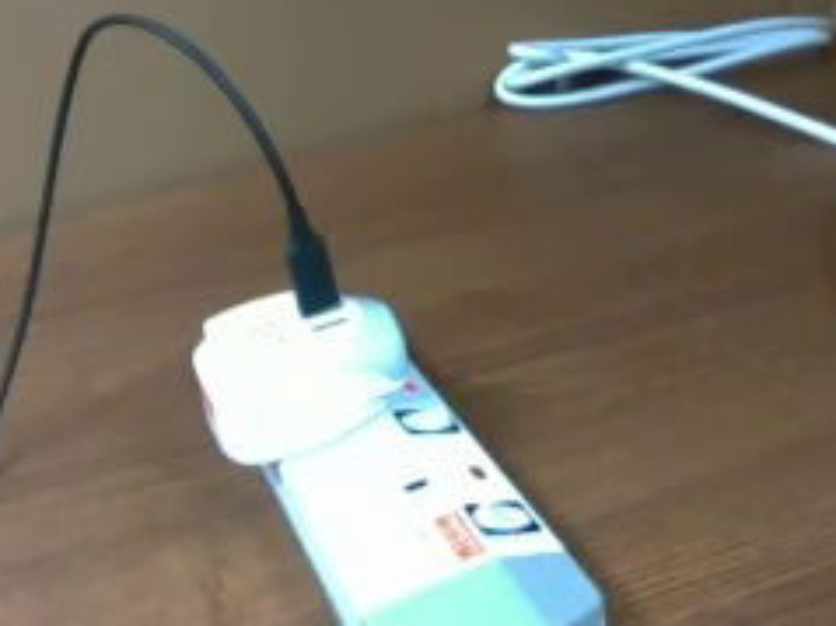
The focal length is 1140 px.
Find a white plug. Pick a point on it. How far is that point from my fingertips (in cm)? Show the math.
Where the fingertips would meet: pixel (353, 577), depth ≈ 9.5 cm
White plug: pixel (302, 375), depth ≈ 36.6 cm
Ahead = object depth - fingertip depth = 36.6 - 9.5 = 27.1 cm
Right of the fingertips ≈ -1.7 cm
Down from the fingertips ≈ 3.4 cm
Total distance = sqrt(ahead^2 + right^2 + down^2) = sqrt(27.1^2 + (-1.7)^2 + 3.4^2) = 27.4 cm
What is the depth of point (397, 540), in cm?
33.1
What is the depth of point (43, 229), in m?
0.608
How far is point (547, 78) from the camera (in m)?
0.674
